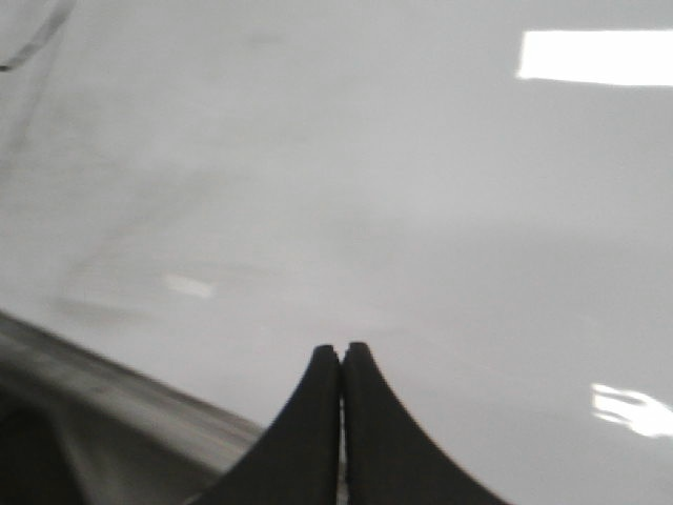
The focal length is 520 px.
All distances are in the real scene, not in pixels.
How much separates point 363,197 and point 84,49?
0.480ft

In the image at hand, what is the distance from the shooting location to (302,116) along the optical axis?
182 millimetres

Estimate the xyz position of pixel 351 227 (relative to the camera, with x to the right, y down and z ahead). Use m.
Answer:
(0.006, -0.004, 0.169)

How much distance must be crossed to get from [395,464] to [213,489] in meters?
0.023

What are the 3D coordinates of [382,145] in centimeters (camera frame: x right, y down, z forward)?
(1.6, -3.1, 17.0)

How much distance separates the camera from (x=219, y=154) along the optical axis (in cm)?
19.1

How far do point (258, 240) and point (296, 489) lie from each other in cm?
12.1

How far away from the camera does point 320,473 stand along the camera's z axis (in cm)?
6.7

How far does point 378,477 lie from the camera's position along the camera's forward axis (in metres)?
0.066

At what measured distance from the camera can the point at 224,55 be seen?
199 mm

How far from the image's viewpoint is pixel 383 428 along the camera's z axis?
78mm

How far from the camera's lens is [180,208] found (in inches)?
7.58

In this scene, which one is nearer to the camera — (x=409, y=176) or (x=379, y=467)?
(x=379, y=467)

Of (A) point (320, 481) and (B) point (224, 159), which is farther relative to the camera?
(B) point (224, 159)

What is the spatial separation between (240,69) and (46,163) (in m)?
0.095

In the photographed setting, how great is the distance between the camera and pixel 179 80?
8.02 inches

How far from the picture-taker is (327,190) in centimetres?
17.4

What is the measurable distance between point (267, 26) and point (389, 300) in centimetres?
11.2

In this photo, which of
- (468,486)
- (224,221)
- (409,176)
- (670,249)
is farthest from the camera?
(224,221)

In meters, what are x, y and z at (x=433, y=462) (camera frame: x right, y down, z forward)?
(0.013, 0.029, 0.069)

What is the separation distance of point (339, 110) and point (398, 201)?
3.9cm

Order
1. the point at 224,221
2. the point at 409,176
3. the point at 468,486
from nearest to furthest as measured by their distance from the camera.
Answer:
the point at 468,486 → the point at 409,176 → the point at 224,221

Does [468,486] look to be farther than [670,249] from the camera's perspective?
No
